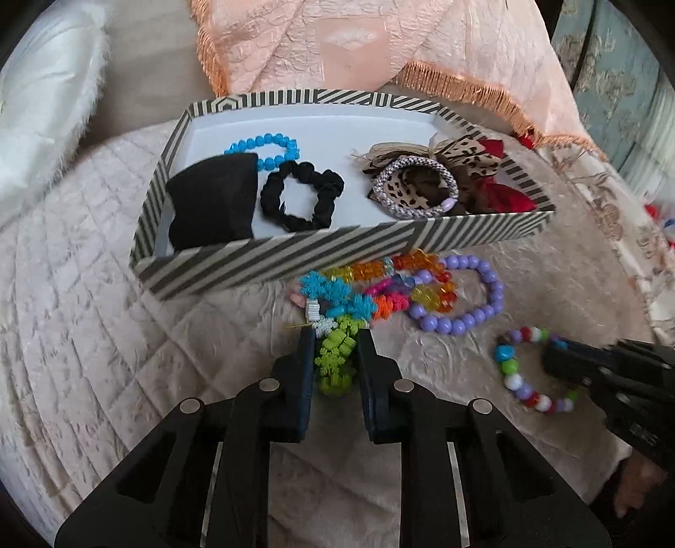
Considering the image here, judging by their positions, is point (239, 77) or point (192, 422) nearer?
point (192, 422)

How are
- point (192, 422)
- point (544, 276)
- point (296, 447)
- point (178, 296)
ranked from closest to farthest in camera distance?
1. point (192, 422)
2. point (296, 447)
3. point (178, 296)
4. point (544, 276)

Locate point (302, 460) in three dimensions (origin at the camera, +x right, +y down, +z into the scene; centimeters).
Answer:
(-1.3, 7.8, 8.9)

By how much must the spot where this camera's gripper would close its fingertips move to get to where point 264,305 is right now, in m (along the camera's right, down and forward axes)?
(-0.036, -0.019, 0.001)

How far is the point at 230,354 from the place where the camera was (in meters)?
0.12

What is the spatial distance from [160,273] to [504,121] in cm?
63.1

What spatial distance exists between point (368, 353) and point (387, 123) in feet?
0.95

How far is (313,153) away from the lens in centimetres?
21.5

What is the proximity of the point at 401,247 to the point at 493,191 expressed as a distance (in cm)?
13.6

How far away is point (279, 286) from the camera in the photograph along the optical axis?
139 millimetres

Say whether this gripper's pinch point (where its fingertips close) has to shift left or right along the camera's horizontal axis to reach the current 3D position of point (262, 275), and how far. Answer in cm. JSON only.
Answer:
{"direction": "left", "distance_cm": 3.7}

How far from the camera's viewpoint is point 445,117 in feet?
0.94

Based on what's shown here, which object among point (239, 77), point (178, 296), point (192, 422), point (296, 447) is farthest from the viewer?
point (239, 77)

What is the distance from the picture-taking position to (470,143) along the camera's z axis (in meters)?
0.19

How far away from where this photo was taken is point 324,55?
0.27 m

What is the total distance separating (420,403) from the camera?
2.75 inches

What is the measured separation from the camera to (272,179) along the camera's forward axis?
0.582 ft

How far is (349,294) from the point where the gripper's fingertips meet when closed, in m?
0.03

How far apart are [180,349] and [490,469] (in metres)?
0.14

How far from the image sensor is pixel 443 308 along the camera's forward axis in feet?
0.45

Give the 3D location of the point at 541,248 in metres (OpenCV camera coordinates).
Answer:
(0.204, -0.027, 0.194)

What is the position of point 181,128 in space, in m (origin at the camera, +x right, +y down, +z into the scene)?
(-0.142, -0.138, 0.183)

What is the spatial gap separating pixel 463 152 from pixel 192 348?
250 millimetres

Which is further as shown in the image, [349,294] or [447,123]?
[447,123]

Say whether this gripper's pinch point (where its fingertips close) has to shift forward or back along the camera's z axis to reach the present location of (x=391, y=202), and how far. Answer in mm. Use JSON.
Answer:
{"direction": "forward", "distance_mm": 45}

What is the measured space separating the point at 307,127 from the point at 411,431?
0.922 feet

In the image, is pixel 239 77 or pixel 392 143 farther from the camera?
pixel 239 77
